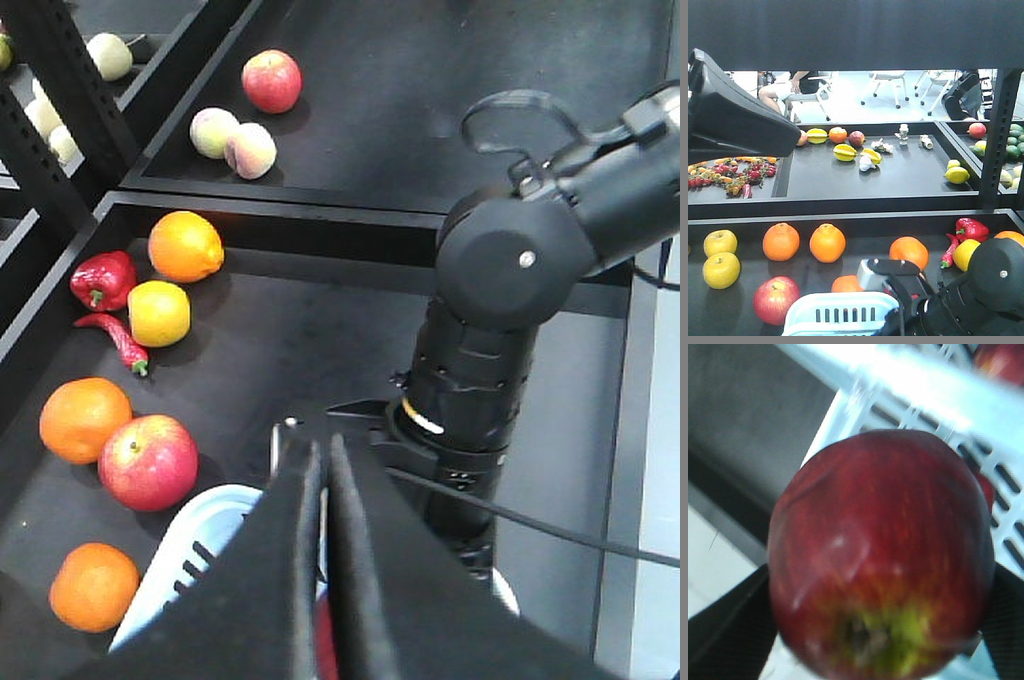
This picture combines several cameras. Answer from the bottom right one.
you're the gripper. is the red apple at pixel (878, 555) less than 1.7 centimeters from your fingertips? No
